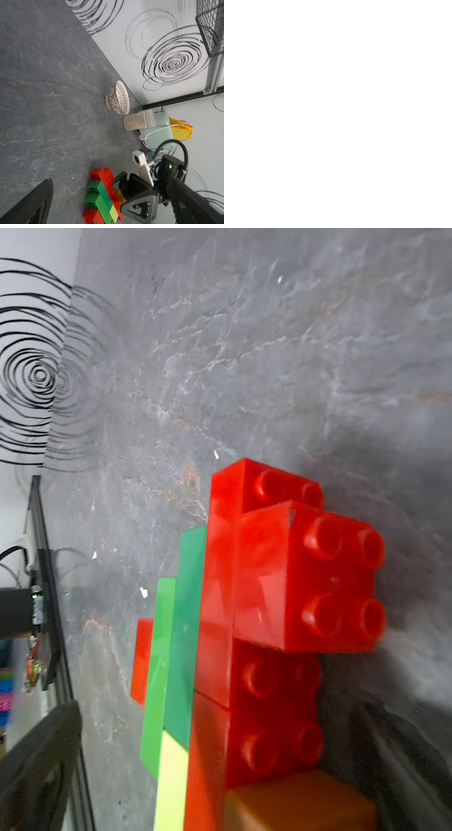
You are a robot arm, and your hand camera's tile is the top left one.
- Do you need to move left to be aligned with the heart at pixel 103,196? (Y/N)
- Y.
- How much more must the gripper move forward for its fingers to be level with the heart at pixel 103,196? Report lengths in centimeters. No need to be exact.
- Looks like 11 centimeters.
